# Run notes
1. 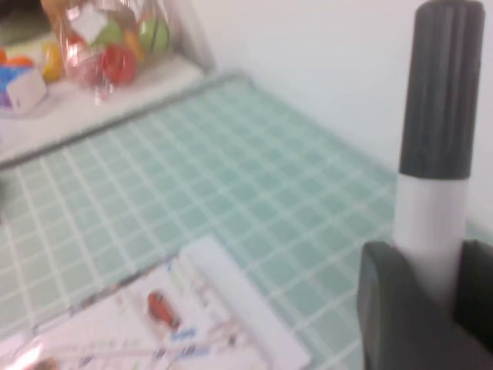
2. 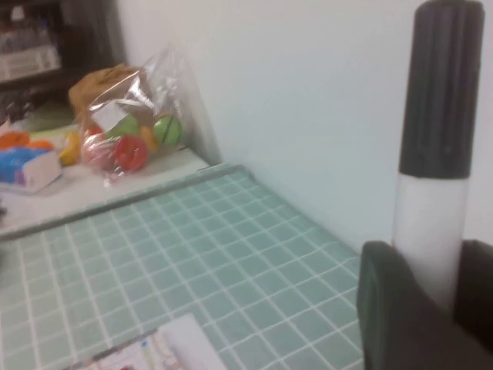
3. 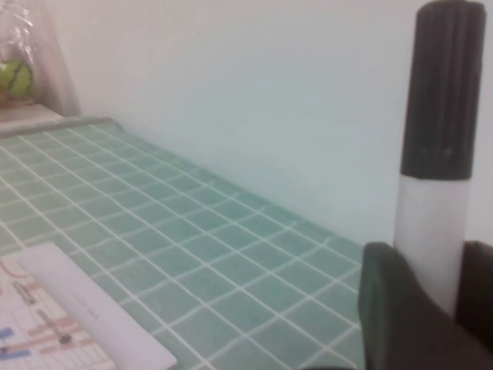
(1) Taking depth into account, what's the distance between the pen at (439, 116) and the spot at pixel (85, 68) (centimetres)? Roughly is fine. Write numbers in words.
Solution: eighty-eight centimetres
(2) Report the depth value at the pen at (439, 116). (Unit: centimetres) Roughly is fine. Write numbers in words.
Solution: ten centimetres
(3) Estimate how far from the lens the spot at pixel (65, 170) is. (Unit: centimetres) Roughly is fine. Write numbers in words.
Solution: sixty-three centimetres
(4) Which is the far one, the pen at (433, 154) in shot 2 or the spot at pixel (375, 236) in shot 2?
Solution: the spot at pixel (375, 236) in shot 2
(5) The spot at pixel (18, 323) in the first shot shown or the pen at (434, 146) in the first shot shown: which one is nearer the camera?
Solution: the pen at (434, 146) in the first shot shown
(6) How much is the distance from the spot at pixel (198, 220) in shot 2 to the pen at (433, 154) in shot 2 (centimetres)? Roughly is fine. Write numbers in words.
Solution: seventy-one centimetres
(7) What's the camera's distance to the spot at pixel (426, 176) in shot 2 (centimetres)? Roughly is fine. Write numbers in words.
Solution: ten centimetres
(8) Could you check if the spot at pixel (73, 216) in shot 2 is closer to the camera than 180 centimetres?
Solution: yes
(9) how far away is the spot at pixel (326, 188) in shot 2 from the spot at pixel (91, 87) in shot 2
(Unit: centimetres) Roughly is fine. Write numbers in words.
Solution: seventy-four centimetres
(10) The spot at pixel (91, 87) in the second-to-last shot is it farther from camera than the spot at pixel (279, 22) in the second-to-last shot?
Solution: yes
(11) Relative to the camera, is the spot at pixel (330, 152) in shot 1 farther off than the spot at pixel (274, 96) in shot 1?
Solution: no
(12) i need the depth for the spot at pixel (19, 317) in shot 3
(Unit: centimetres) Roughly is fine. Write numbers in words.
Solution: thirty-three centimetres
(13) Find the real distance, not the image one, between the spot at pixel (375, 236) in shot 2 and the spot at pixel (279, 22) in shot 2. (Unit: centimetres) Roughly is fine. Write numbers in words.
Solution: thirty-three centimetres
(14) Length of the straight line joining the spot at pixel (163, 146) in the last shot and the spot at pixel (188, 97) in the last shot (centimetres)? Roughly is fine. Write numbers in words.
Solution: eleven centimetres
